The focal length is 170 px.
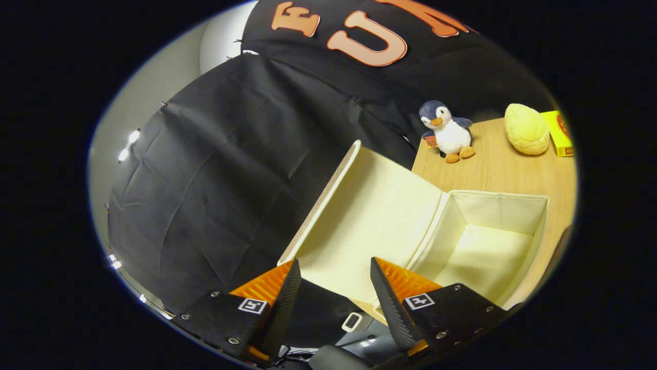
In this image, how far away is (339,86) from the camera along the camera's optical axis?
76.7 centimetres

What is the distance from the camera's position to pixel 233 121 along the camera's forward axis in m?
0.642

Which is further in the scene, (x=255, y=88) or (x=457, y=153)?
(x=255, y=88)

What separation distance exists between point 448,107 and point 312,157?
2.324 ft

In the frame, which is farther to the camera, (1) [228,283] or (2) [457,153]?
(1) [228,283]

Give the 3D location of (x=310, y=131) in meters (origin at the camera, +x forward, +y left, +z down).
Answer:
(0.792, 0.114, -0.344)

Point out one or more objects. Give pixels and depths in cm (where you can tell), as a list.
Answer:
- raised lid (370,215): 20.9 cm
- box (513,205)

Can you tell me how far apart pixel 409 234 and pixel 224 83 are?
1120 millimetres

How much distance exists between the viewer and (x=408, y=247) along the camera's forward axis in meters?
0.220

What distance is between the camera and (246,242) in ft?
2.042

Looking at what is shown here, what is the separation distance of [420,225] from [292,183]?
619mm

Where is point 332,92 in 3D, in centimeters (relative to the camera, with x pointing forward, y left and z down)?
(77.9, 0.7, -62.8)

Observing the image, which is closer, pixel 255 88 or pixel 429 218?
pixel 429 218

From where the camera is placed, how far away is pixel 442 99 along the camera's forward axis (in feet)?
1.658

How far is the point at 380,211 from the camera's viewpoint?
0.695ft

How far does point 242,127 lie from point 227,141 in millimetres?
109

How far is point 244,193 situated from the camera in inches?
25.36

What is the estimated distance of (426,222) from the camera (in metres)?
0.230
